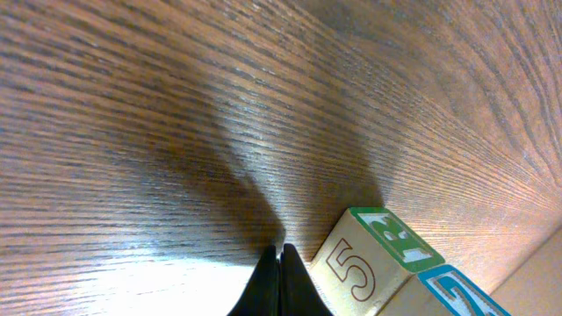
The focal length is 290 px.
viewer distance to the spot at pixel <345, 278> - 10 cm
3D distance between the spot at pixel <313, 259> and the spot at pixel <284, 265> - 4 cm
range to the spot at pixel <495, 50> - 10 cm
distance camera to the spot at pixel <313, 259> - 11 cm
the spot at pixel <284, 265> z-depth - 8 cm
range to the spot at pixel <178, 270> - 8 cm
estimated depth of the spot at pixel <45, 299> - 6 cm
depth to the spot at pixel <414, 21> - 7 cm
